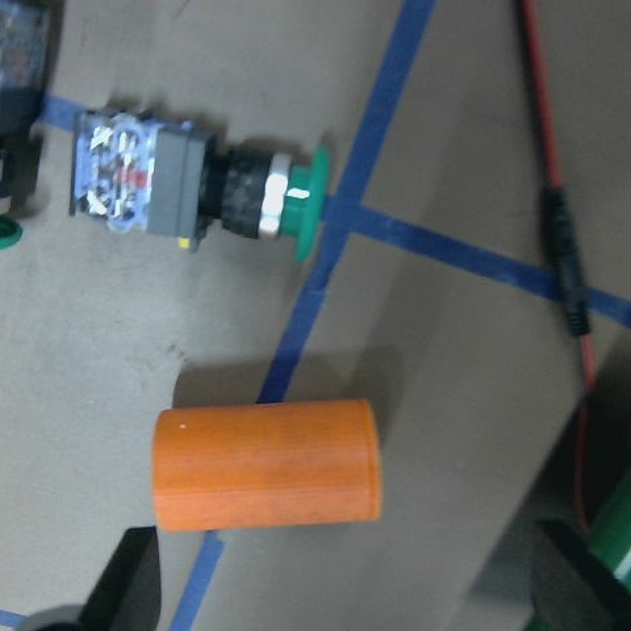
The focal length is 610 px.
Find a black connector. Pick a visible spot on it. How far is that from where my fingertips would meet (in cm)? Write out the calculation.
Where the fingertips would meet: at (340, 536), depth ~ 16.0 cm
Black connector: at (559, 235), depth ~ 22.2 cm
Ahead = object depth - fingertip depth = 22.2 - 16.0 = 6.2 cm
Right of the fingertips ~ 8.5 cm
Down from the fingertips ~ -8.7 cm
Straight-line distance = sqrt(ahead**2 + right**2 + down**2) = sqrt(6.2**2 + 8.5**2 + (-8.7)**2) = 13.7 cm
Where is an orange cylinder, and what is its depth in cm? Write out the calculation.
Position in the image: (281, 463)
Edges: (153, 471), (379, 459)
Apparent size = sqrt((379 - 153)**2 + (471 - 459)**2) = 226 px
Real size ~ 8.0 cm
Depth = focal length * real size / apparent size = 610 * 8.0 / 226 = 21.6 cm
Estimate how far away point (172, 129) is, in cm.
18.9
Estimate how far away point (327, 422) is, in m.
0.22
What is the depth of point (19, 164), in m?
0.21
